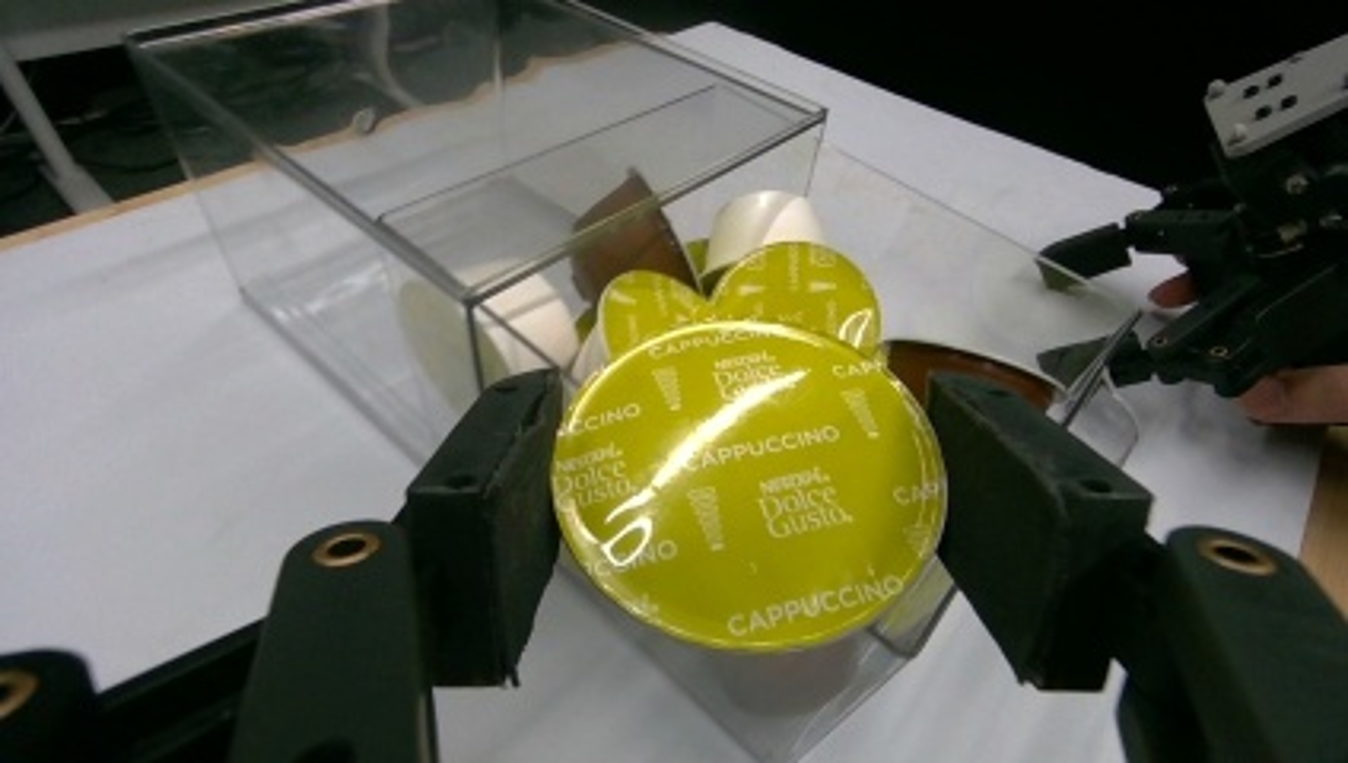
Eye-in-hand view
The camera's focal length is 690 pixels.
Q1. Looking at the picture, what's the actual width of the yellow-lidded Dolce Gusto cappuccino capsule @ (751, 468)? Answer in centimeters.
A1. 5.0 centimetres

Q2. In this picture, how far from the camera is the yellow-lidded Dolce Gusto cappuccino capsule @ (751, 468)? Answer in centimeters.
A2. 9.0 centimetres

